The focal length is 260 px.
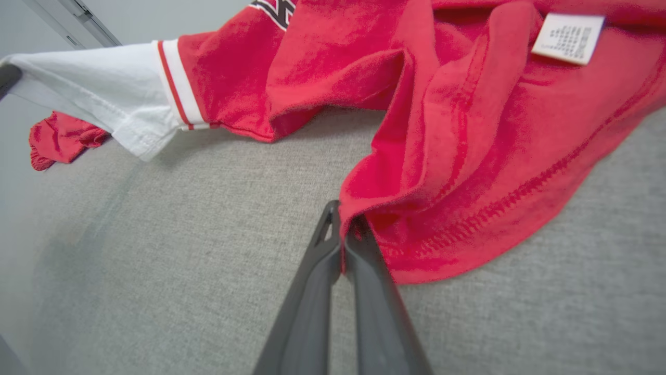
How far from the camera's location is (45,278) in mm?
219

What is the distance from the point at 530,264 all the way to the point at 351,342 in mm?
73

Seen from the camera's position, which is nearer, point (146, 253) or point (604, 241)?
point (604, 241)

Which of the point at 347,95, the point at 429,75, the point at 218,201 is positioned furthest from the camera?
the point at 218,201

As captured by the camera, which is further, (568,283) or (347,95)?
(347,95)

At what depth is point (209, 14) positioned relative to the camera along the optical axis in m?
0.73

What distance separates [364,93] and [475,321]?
12.0 cm

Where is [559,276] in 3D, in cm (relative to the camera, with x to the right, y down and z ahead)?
(7.9, 3.1, 8.7)

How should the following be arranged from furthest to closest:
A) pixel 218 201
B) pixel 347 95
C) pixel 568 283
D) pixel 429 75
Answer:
pixel 218 201 → pixel 347 95 → pixel 429 75 → pixel 568 283

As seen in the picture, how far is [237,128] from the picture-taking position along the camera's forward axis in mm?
190

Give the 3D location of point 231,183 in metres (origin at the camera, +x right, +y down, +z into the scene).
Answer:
(-0.069, -0.002, 0.173)

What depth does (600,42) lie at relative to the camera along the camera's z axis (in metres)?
0.12

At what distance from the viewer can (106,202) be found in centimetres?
23.1

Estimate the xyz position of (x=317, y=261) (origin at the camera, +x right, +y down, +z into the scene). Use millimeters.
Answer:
(-5, 21, 74)

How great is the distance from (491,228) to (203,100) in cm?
19.1

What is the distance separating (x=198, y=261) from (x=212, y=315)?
0.114 feet

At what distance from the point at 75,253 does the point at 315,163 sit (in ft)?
0.76

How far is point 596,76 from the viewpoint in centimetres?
11.0

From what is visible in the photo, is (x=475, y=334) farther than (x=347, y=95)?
No

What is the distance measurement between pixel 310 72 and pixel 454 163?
0.383ft

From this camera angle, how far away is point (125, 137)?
0.616 feet

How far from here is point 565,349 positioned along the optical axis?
0.08 meters

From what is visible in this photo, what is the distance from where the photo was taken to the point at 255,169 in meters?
0.17
